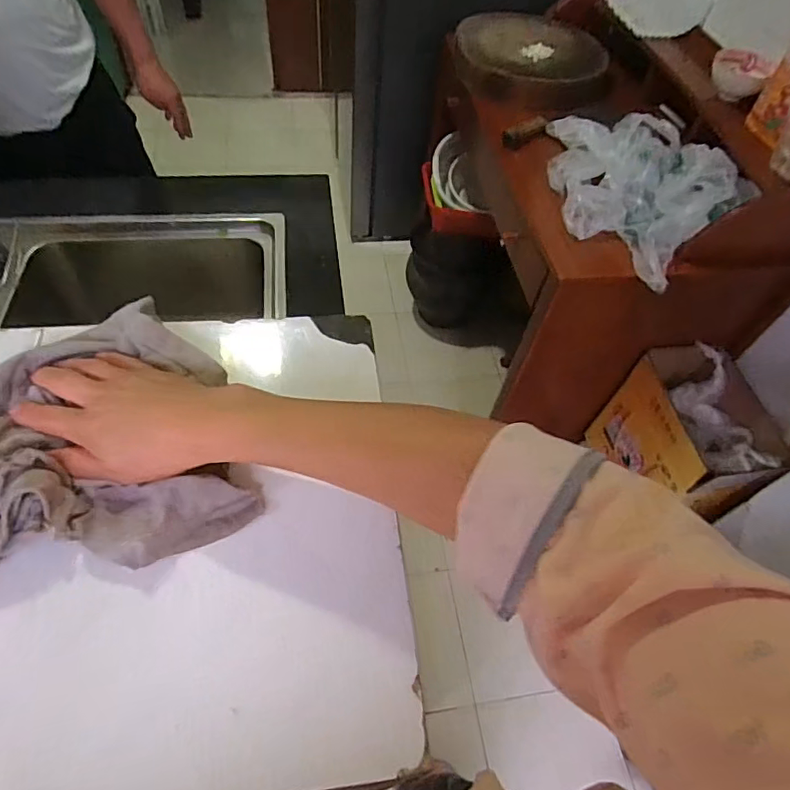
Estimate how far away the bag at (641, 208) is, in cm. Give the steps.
Endpoints: (551, 121), (680, 247)
Physical size ≈ 31.2 cm
Size in the image = √((680 − 551)² + (247 − 121)²) = 180 px
Focal length ≈ 530 px
Distance from the camera = focal length × physical size ÷ size in the image = 530 × 31.2 ÷ 180 = 91.9 cm
